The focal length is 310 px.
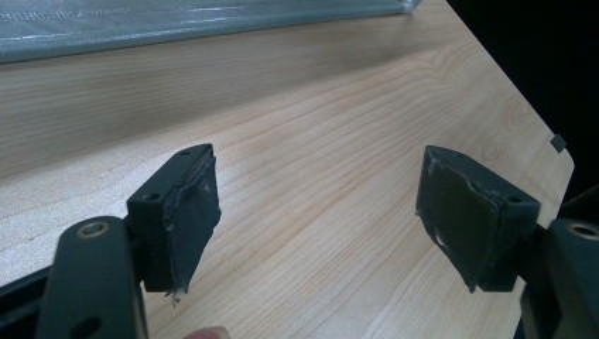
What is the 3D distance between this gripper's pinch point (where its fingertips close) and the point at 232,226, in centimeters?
7.6

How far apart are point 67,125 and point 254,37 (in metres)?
0.142

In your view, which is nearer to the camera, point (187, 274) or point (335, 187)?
point (187, 274)

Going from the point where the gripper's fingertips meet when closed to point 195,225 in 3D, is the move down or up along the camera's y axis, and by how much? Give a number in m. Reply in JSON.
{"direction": "down", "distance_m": 0.021}

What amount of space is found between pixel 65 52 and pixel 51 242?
0.098 m

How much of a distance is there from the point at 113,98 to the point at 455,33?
465 millimetres

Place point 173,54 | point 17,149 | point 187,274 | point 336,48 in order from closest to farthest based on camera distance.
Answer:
point 187,274
point 17,149
point 173,54
point 336,48

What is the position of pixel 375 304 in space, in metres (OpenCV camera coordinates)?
(0.045, 0.081, 0.183)

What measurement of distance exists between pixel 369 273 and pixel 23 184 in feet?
0.593

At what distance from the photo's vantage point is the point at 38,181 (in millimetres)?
130

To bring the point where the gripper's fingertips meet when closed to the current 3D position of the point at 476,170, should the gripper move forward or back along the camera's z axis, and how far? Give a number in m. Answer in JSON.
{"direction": "back", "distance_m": 0.020}

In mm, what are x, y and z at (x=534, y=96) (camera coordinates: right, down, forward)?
(425, -132, 550)

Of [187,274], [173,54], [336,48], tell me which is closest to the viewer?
[187,274]

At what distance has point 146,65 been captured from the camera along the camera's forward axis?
17.8 centimetres

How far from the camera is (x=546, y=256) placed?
66mm

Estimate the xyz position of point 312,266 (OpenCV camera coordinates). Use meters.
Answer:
(0.008, 0.055, 0.174)

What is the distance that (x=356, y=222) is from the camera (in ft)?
0.668

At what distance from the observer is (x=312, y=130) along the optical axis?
221 millimetres

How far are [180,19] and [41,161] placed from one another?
123 mm

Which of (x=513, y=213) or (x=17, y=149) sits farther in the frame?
(x=17, y=149)

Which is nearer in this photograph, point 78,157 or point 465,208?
point 465,208

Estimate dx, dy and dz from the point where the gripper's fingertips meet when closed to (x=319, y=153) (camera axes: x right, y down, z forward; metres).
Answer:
(0.009, -0.007, 0.106)

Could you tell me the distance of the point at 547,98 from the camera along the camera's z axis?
21.35 inches

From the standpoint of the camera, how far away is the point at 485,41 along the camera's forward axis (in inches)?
21.96

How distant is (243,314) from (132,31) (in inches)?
6.68

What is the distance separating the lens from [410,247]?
0.711 ft

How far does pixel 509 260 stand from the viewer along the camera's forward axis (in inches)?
2.96
